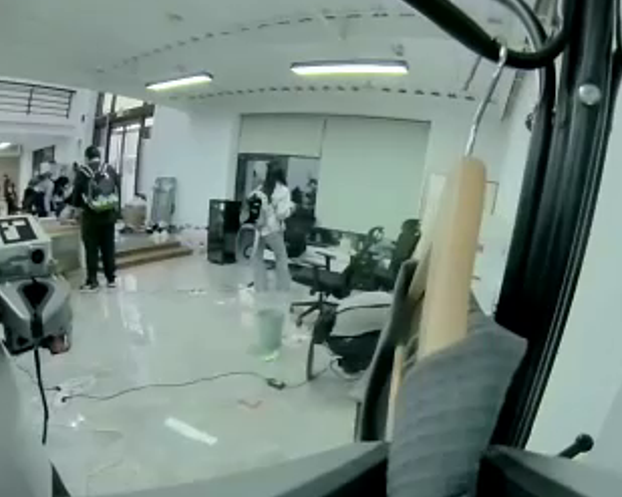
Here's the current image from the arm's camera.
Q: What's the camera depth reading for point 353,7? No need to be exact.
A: ~2.5m
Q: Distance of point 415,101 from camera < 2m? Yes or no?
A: No
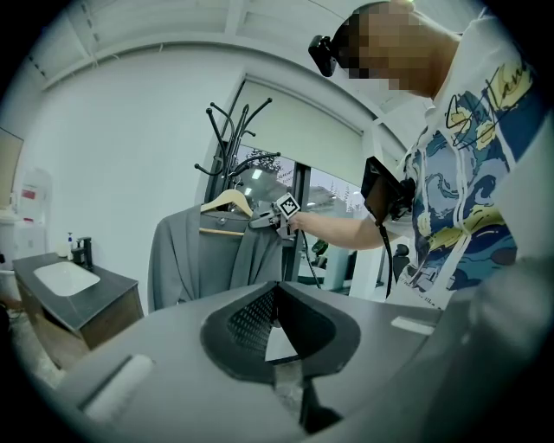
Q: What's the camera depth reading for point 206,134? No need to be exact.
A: ~0.7m
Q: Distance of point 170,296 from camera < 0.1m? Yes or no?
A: No
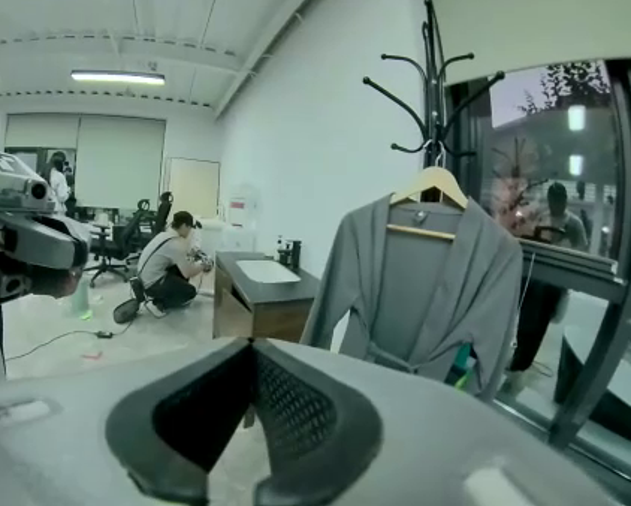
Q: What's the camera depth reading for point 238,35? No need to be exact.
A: ~1.7m
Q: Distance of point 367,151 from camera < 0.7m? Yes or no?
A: No
